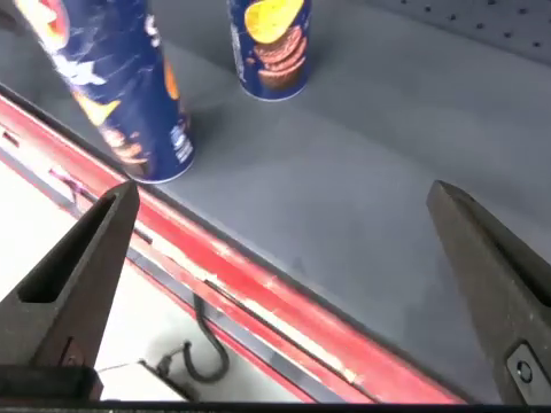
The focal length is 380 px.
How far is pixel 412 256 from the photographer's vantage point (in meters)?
0.27

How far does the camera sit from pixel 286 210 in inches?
11.52

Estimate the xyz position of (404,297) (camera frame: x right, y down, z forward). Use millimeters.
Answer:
(87, 62, 260)

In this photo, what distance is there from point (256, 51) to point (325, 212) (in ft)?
0.45

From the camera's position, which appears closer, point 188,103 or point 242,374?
point 188,103

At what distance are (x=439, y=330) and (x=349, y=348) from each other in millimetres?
59

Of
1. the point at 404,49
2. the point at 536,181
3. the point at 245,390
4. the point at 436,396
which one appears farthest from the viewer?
the point at 245,390

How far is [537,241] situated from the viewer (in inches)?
10.99

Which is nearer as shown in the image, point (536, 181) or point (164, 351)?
point (536, 181)

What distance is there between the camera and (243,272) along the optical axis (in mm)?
287

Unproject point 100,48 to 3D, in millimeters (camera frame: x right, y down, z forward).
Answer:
(-84, -76, 176)

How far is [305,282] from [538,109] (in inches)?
10.01

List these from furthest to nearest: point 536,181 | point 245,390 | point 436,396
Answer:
point 245,390 → point 536,181 → point 436,396

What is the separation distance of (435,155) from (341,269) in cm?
12.8

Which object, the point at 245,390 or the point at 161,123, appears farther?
the point at 245,390

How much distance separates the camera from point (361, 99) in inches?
13.57

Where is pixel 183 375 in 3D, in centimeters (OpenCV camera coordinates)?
(-27.3, 49.9, 108.7)

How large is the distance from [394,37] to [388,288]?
0.839 feet

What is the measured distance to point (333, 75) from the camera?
1.178 ft

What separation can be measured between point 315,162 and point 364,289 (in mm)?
110

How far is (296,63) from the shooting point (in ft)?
1.04

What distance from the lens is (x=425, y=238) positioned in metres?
0.28

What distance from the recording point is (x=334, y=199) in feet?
0.97
